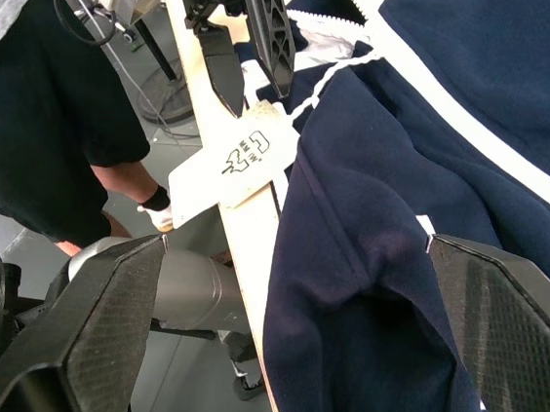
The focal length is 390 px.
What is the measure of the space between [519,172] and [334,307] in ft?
0.39

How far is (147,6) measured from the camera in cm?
26.7

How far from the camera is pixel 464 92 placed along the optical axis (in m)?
0.22

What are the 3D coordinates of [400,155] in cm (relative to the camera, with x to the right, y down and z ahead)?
(6.7, -2.7, 20.6)

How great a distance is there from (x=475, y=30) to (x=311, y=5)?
11.7 centimetres

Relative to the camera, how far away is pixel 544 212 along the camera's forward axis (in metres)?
0.17

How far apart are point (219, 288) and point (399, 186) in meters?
0.32

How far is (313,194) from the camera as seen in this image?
0.19 meters

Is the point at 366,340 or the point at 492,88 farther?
the point at 492,88

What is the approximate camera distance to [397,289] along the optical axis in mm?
152

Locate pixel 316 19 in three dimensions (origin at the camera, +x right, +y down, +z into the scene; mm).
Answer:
(29, -129, 269)

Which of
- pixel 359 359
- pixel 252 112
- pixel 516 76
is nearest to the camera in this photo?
pixel 359 359

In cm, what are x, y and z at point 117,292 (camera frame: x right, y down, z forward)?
(-3.0, 1.6, 7.2)

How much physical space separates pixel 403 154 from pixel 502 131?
5.5 centimetres

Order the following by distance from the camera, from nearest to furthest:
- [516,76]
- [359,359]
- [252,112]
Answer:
1. [359,359]
2. [516,76]
3. [252,112]

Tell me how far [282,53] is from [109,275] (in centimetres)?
20.0

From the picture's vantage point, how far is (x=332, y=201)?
181 mm

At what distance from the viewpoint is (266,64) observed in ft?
0.76

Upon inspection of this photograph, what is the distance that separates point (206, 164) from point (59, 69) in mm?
551

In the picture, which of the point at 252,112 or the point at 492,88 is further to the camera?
the point at 252,112

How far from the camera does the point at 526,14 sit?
226 mm

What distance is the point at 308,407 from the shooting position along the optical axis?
0.14 meters

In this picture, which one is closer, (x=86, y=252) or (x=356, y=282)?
(x=356, y=282)
